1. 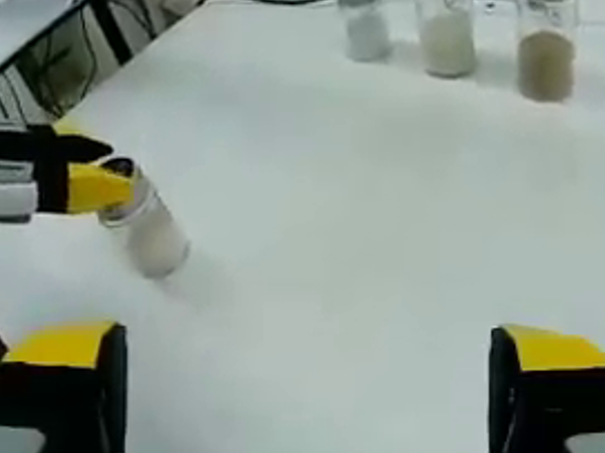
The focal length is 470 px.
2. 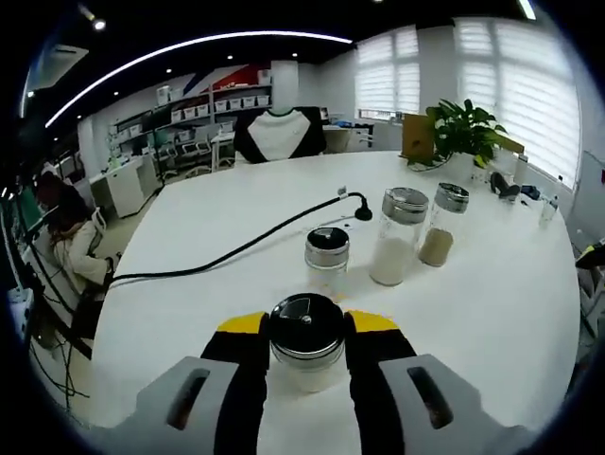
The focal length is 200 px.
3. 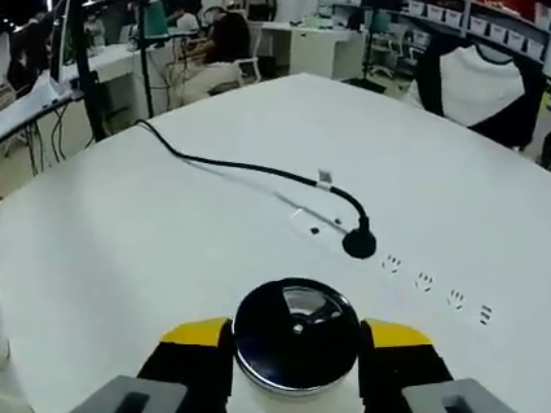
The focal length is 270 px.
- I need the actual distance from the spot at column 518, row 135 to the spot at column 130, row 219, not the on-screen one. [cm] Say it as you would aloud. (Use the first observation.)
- thirty-one centimetres
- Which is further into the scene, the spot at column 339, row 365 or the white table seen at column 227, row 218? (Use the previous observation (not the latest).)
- the white table seen at column 227, row 218
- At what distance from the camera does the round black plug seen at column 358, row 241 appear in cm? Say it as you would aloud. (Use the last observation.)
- twenty-eight centimetres
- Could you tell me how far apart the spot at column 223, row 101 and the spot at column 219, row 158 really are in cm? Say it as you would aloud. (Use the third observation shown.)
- twenty-nine centimetres
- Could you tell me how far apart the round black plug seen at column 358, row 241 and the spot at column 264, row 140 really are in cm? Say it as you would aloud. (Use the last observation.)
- twenty-eight centimetres
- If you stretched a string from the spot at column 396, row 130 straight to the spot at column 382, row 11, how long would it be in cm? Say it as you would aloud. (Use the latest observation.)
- three hundred fourteen centimetres
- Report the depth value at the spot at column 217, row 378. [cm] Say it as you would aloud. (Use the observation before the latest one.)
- five centimetres
